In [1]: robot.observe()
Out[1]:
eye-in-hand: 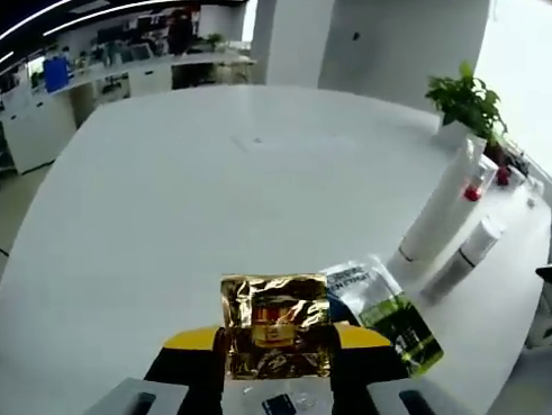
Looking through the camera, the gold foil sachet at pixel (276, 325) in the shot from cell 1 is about 12 centimetres away.
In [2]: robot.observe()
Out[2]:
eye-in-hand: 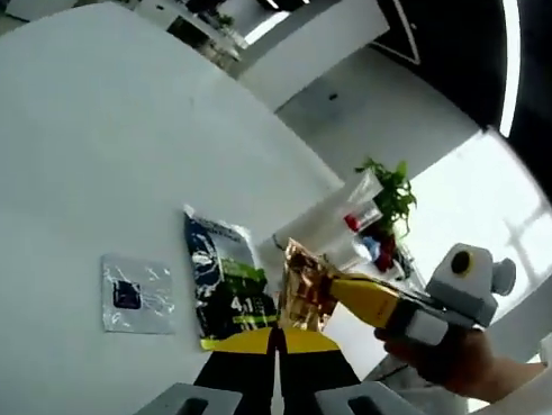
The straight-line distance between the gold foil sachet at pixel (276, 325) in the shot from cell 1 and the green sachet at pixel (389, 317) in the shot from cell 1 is 16 centimetres.
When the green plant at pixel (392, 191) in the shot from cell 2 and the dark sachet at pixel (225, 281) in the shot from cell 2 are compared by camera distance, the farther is the green plant.
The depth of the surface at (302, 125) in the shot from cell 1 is 60 centimetres.
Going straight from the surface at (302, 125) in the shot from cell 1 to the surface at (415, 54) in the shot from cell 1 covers 245 centimetres.
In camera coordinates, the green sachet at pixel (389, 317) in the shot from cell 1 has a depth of 21 centimetres.
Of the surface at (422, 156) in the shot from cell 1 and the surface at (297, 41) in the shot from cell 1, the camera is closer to the surface at (422, 156) in the shot from cell 1.
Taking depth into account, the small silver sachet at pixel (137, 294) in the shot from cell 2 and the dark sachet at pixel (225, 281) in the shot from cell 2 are 10 centimetres apart.
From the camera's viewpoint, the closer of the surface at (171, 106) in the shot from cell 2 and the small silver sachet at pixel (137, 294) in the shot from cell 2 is the small silver sachet at pixel (137, 294) in the shot from cell 2.
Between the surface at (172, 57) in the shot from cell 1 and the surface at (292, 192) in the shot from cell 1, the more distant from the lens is the surface at (172, 57) in the shot from cell 1.
